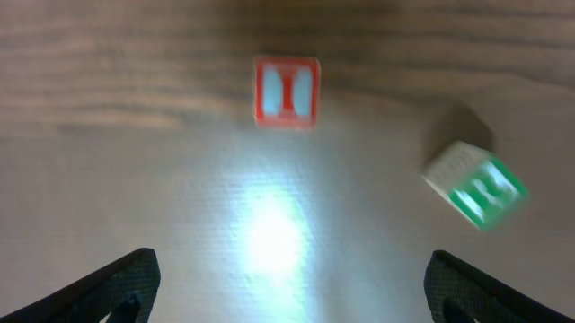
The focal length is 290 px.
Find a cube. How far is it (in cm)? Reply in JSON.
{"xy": [470, 178], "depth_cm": 14.4}
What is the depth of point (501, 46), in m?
0.155
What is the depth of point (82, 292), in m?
0.064
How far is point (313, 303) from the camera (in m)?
0.203
